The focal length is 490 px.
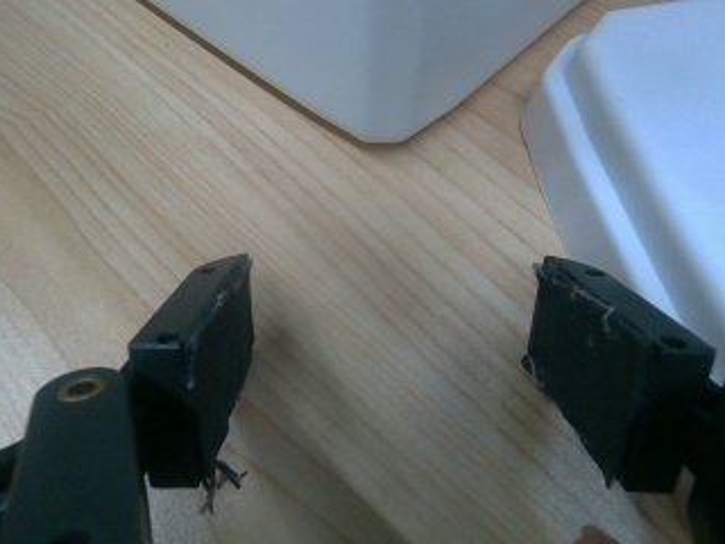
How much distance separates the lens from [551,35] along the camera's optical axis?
0.164 meters

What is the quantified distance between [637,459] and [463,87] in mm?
100

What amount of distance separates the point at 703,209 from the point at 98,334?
127mm

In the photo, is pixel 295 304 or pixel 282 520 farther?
pixel 295 304

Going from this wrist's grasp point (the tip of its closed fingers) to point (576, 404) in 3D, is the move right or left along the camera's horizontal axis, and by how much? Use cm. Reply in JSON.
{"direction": "right", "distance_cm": 3.0}

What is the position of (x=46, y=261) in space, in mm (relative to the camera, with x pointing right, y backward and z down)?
(-77, -116, -2)

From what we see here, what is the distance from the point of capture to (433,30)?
10.3cm

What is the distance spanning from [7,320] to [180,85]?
0.270ft

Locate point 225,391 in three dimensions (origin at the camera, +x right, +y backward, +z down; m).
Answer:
(-0.022, -0.077, 0.019)

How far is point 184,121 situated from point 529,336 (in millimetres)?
110

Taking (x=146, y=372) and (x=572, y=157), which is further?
(x=572, y=157)

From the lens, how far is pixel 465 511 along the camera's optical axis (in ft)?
0.305

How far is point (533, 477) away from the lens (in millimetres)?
96

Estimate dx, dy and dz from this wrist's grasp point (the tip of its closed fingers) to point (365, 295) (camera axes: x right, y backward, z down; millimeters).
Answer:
(-4, -2, -1)

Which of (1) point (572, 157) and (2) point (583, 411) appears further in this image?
(1) point (572, 157)

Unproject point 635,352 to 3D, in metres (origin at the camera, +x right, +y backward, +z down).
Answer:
(0.036, -0.067, 0.011)

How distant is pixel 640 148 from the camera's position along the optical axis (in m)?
0.103

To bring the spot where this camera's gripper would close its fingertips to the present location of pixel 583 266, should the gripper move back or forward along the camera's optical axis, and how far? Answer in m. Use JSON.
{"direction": "back", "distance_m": 0.024}

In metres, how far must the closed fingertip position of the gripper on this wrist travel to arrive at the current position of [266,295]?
0.027

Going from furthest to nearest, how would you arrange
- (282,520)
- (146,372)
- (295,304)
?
(295,304), (282,520), (146,372)

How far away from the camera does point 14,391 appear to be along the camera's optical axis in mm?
100

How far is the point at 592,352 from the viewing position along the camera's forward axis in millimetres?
76

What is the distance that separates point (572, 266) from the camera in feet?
0.287

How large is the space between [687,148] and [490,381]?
0.062m

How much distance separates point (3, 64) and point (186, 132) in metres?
0.068

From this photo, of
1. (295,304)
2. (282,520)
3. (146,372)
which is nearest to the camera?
(146,372)

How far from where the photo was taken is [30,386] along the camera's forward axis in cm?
10.1
